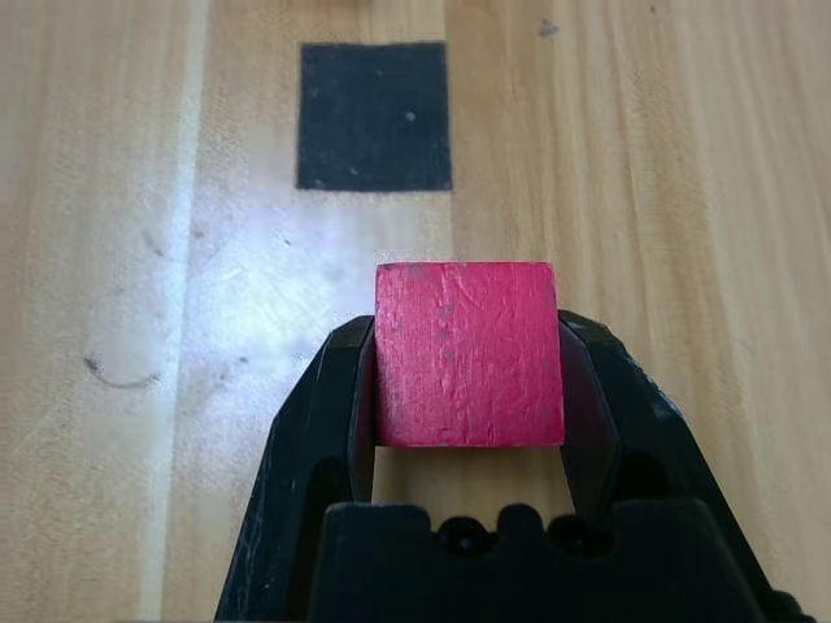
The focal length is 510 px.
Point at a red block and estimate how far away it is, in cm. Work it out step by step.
Position in the image: (465, 331)
Opposite edges: (377, 356), (559, 353)
Span in pixels = √((559 − 377)² + (356 − 353)²) = 182 px
Physical span ≈ 3.8 cm
Depth = focal length × physical span / span in pixels = 510 × 3.8 / 182 = 10.6 cm
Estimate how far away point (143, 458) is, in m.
0.140
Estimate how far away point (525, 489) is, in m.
0.140
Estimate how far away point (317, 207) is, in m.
0.158
